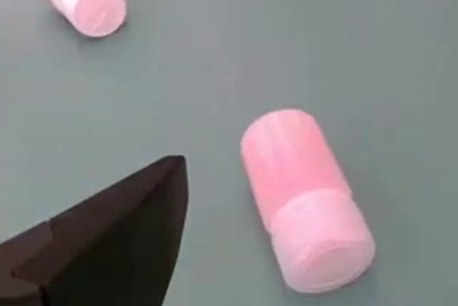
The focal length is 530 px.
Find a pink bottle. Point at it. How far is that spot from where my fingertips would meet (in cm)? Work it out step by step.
Where the fingertips would meet: pixel (347, 173), depth: about 10.9 cm
Pink bottle: pixel (314, 222), depth: about 16.8 cm
Ahead = object depth - fingertip depth = 16.8 - 10.9 = 5.9 cm
Right of the fingertips: about -0.5 cm
Down from the fingertips: about 2.6 cm
Total distance = sqrt(ahead^2 + right^2 + down^2) = sqrt(5.9^2 + (-0.5)^2 + 2.6^2) = 6.5 cm
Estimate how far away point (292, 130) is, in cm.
19.9
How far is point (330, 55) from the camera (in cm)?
27.7
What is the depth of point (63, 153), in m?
0.252
